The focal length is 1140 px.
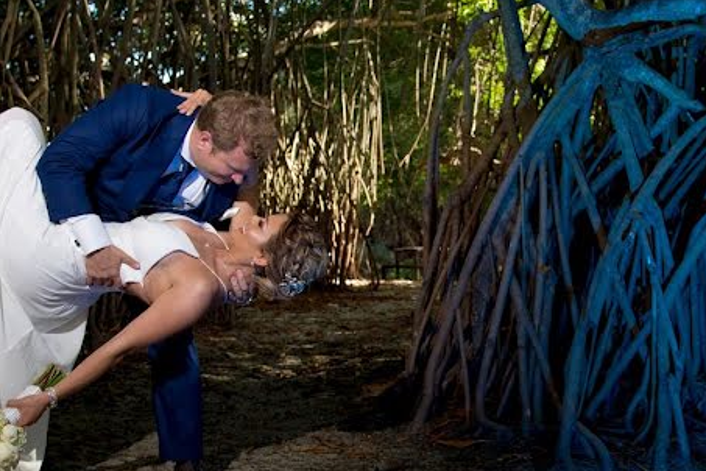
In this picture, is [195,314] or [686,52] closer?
[195,314]

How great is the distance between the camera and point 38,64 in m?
4.96

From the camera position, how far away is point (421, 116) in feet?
33.4

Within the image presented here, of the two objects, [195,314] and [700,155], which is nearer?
[195,314]

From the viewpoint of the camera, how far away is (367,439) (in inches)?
143

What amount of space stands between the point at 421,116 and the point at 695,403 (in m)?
6.76

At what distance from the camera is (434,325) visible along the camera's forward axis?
398cm

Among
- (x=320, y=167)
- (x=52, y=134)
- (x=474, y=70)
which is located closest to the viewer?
(x=52, y=134)

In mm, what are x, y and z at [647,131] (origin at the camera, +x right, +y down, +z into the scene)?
(941, -331, 3602)

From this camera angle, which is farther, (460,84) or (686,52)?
(460,84)

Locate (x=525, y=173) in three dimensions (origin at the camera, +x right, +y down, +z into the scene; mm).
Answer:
(546, -194, 3574)

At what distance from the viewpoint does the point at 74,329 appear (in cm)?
288

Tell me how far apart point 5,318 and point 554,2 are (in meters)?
1.84

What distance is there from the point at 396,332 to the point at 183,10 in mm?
2484

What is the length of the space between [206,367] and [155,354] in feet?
6.93

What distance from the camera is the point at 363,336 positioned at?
6.02m

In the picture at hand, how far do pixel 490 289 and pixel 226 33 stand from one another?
8.16 feet

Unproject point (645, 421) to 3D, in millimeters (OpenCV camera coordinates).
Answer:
(896, 569, 3404)

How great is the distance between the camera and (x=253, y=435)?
3711mm

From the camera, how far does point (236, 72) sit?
6.01 m

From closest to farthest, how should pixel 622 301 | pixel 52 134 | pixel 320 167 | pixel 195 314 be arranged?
pixel 195 314
pixel 622 301
pixel 52 134
pixel 320 167

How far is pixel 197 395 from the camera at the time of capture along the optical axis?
295 cm

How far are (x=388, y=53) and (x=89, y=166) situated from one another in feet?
27.3
